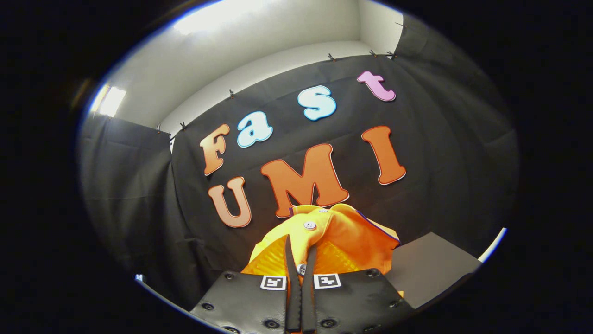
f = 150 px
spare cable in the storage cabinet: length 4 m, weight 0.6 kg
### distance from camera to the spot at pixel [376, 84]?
28.6 inches, roughly.

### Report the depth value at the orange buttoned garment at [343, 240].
Roughly 5.0 inches from the viewpoint.

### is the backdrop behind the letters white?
No, it's black

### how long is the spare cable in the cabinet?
The spare cable is 4 m long.

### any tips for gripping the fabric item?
Pinch a fold gently, avoid snagging the button

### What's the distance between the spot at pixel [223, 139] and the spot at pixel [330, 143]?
I'd say 27.5 inches.

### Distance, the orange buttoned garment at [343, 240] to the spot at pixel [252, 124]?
Close to 36.6 inches.

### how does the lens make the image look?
Strong fisheye, dark around the edges

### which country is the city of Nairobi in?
Nairobi is in Kenya.

